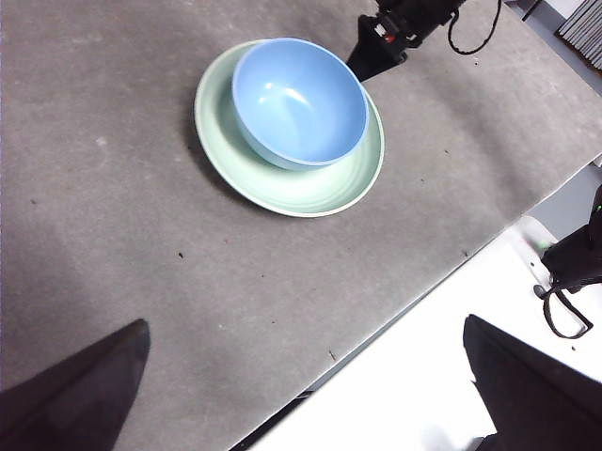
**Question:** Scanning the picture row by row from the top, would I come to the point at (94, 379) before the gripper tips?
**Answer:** No

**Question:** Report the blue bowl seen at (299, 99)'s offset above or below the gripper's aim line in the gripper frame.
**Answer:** 3.5 cm up

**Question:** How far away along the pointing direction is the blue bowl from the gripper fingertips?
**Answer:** Approximately 41.6 cm

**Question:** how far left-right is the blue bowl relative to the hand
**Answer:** 1.1 cm to the left

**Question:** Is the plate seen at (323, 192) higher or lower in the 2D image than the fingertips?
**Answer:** Higher

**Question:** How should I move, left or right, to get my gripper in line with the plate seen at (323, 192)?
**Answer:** Right

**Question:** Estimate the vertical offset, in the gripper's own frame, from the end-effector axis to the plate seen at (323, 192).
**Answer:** 5.5 cm down

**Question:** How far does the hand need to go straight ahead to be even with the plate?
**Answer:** Approximately 33.6 cm

